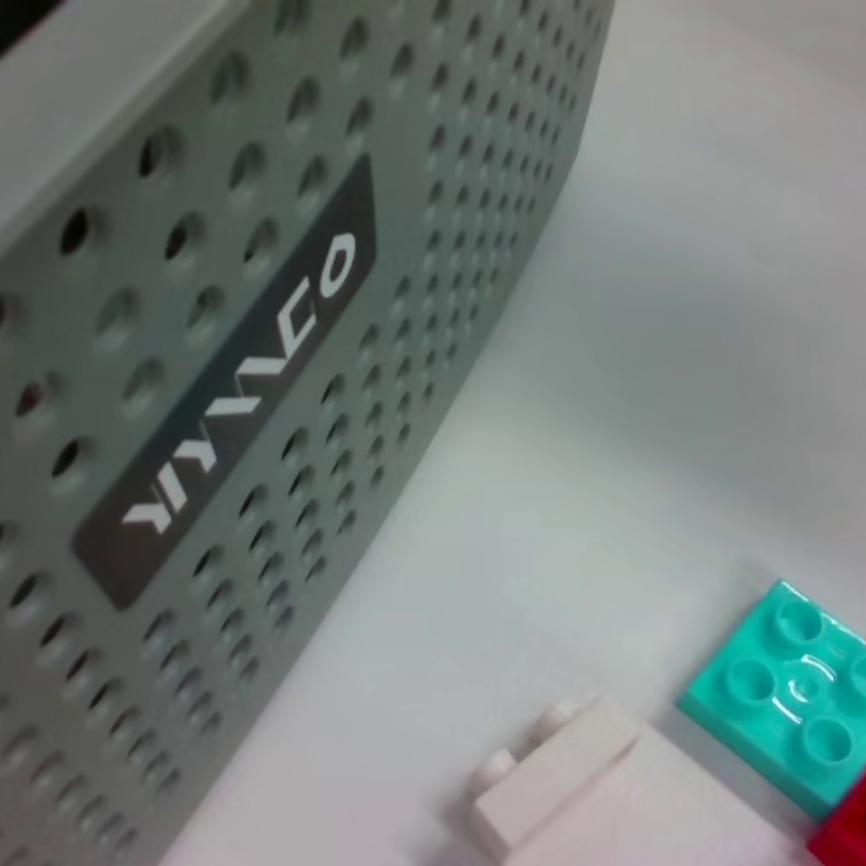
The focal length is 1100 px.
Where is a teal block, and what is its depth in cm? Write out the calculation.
Position in the image: (798, 690)
Edges: (748, 762), (853, 634)
Size in pixels = √((853 - 748)² + (762 - 634)²) = 166 px
True size ≈ 3.1 cm
Distance from the camera = focal length × true size / size in pixels = 1100 × 3.1 / 166 = 20.5 cm
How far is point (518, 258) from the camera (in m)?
0.24
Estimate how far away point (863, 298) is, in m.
0.26
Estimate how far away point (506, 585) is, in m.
0.22
